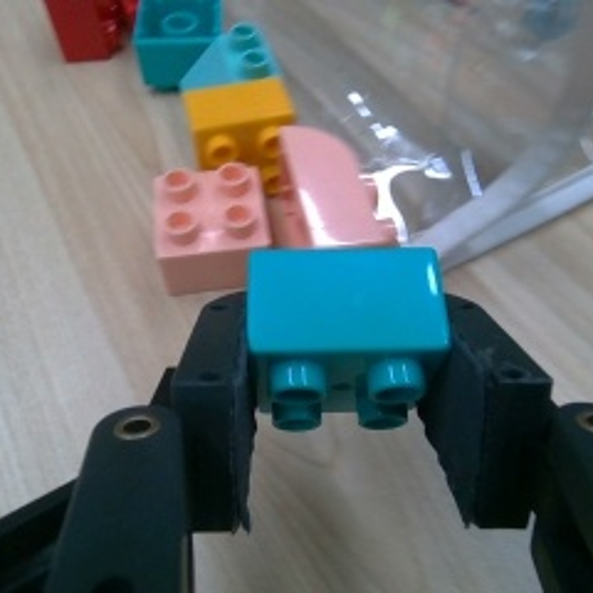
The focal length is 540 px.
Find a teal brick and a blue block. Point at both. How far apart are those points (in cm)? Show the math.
Teal brick: pixel (238, 60), depth ≈ 18.0 cm
Blue block: pixel (347, 305), depth ≈ 8.2 cm
Offset across the image ≈ 8.5 cm
Depth offset = 18.0 − 8.2 = 9.8 cm
Straight-line distance = √(offset across the image² + depth offset²) = √(8.5² + 9.8²) = 13.0 cm
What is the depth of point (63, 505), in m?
0.07
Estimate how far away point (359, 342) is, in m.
0.08
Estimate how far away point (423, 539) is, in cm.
12.8
